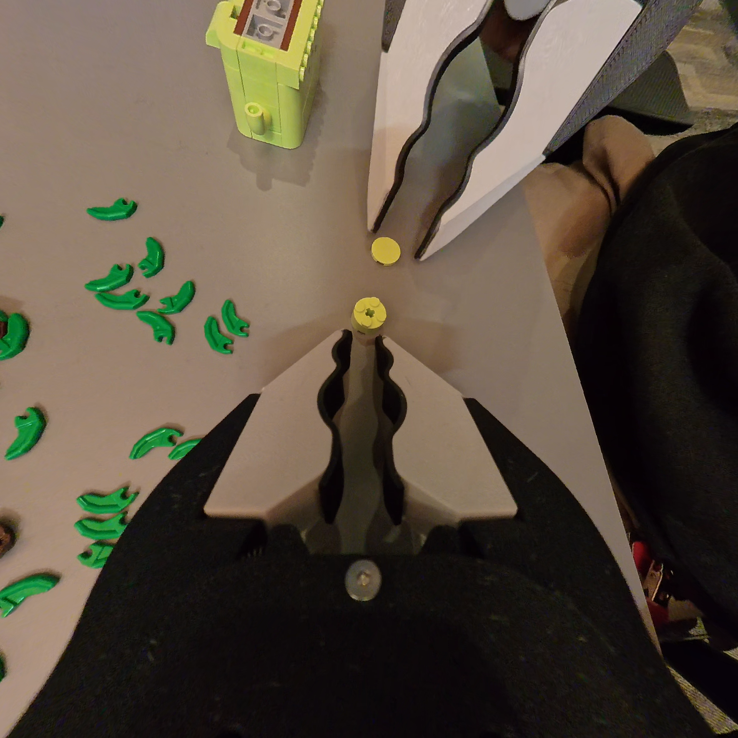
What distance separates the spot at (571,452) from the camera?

Looks like 16.4 cm.

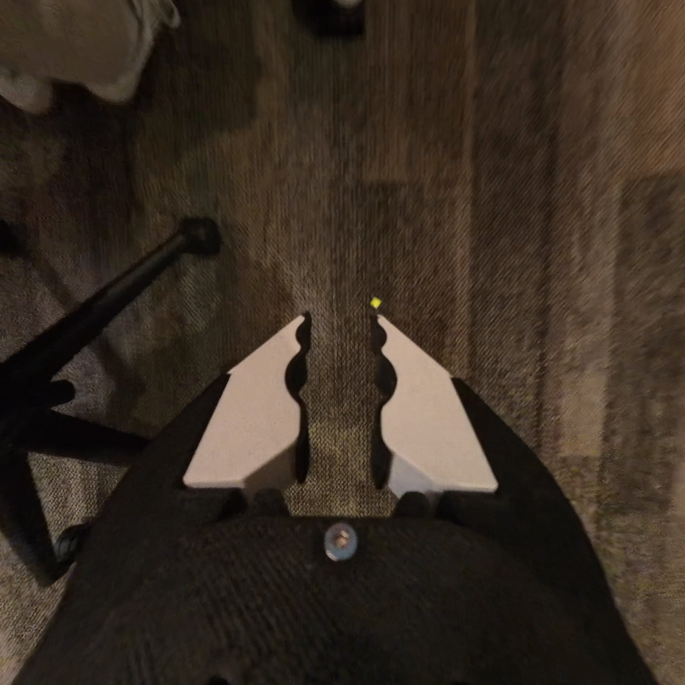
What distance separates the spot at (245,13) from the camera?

Looks like 48.0 cm.

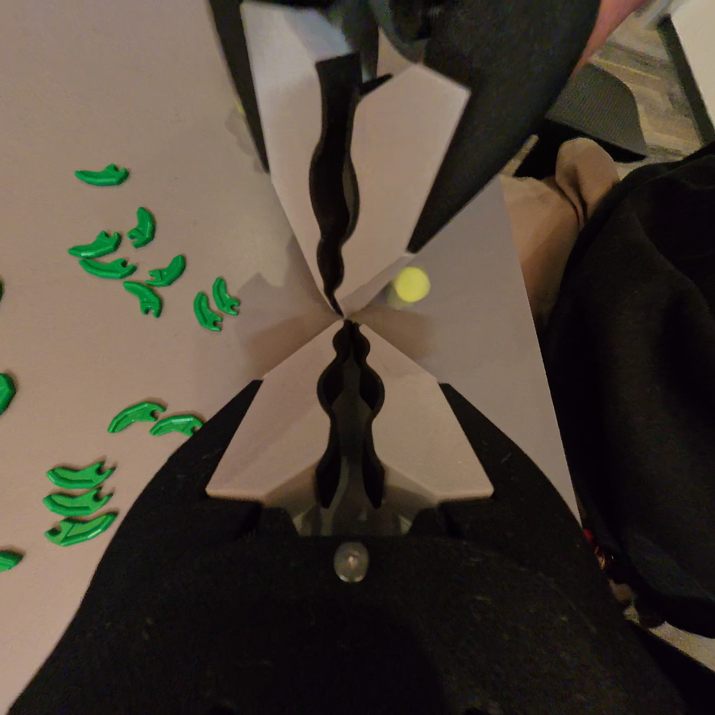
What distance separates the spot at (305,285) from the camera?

Looks like 15.2 cm.

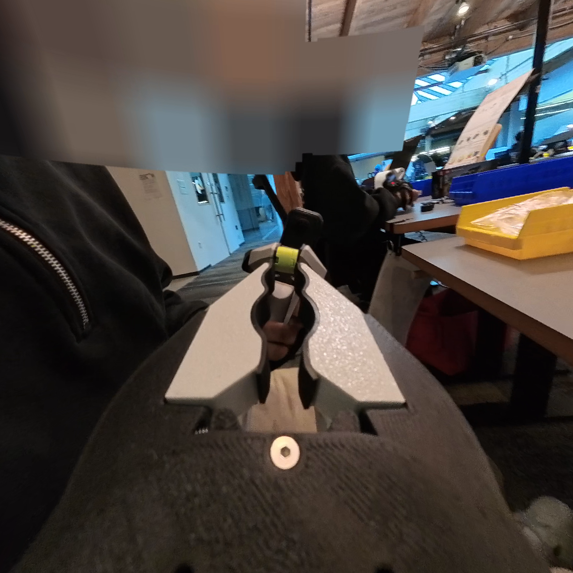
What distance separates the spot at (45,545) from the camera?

Looks like 4.1 cm.

